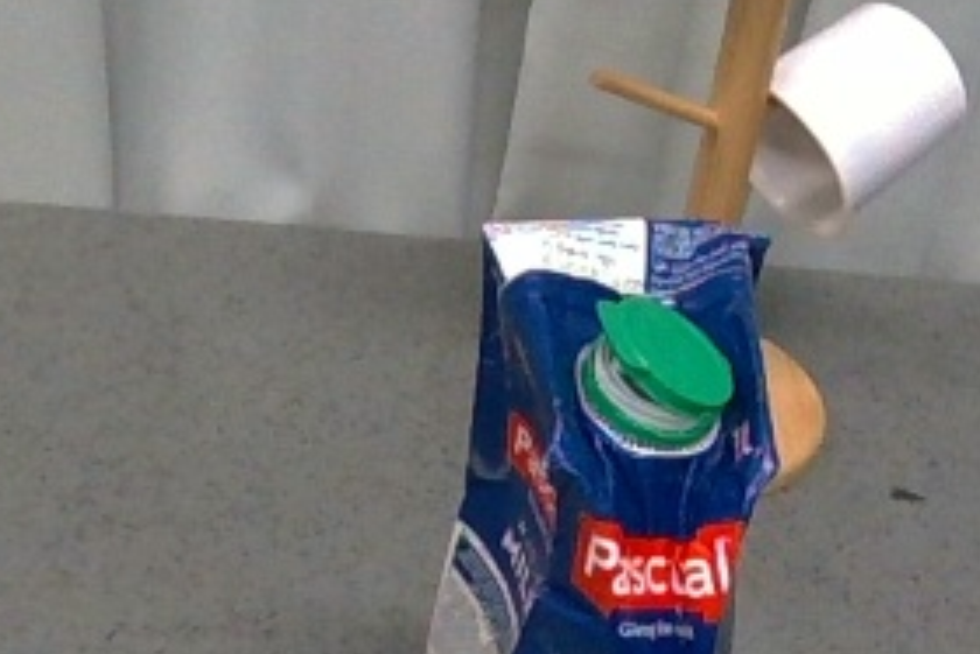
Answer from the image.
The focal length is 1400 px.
Before I do anything, I need to know how wide the cup seen at [869, 92] is. Round it.
My estimate is 9 centimeters.
What is the depth value of the cup seen at [869, 92]? Round it.
That's 52 centimeters.
